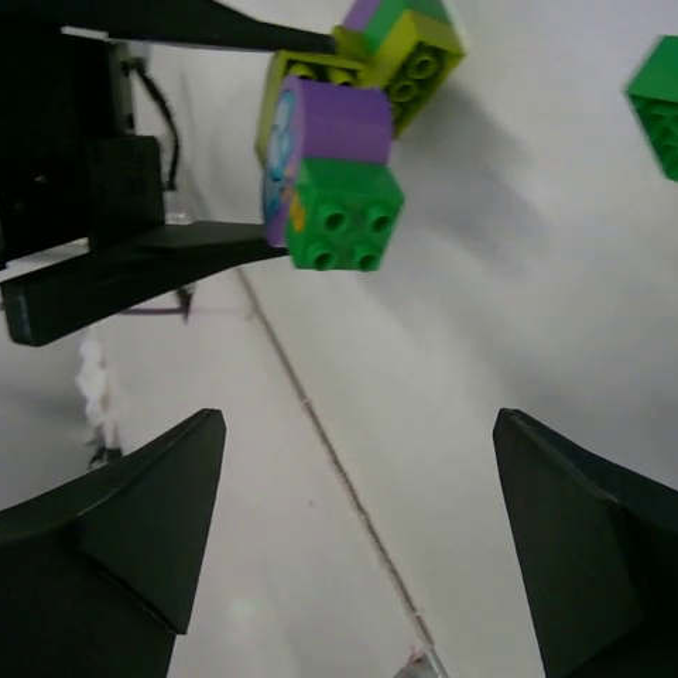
With y measured downward from the top of the image, whose center has the lower y number, the green brick at pixel <380, 27> or the lime-green brick at pixel <349, 204>? the green brick
Starting a slow downward pan at the top of the picture, which would a viewer see before the other: the lime brick at pixel <421, 50> or the lime-green brick at pixel <349, 204>? the lime brick
